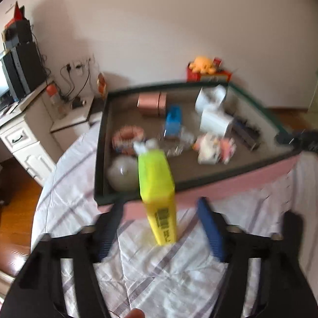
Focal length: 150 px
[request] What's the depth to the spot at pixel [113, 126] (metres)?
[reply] 0.255 metres
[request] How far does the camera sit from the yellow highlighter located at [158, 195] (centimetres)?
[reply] 9.1 centimetres
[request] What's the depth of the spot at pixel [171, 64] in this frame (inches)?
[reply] 41.9 inches
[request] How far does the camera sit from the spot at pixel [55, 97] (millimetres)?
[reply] 762 millimetres
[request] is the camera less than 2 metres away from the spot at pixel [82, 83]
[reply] yes
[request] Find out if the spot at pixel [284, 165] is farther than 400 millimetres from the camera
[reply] no
